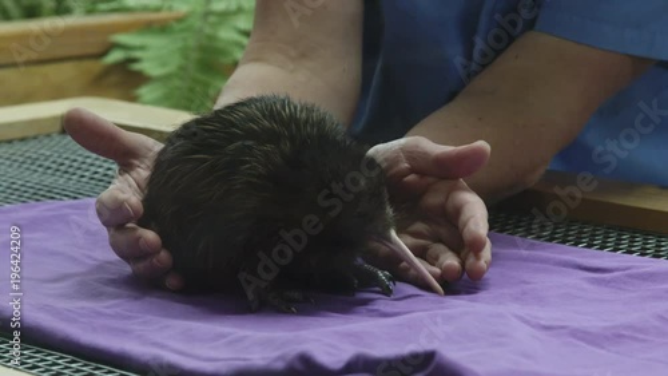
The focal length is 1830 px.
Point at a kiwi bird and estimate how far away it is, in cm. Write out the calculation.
Pixel: (273, 205)
Edges: (152, 170), (438, 285)
Span in pixels = sqrt((438 - 152)^2 + (285 - 170)^2) = 308 px
True span: about 16.5 cm
Distance = focal length * true span / span in pixels = 1830 * 16.5 / 308 = 98.0 cm
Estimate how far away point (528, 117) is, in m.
1.15
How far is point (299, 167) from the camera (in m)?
0.97
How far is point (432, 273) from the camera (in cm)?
101.3
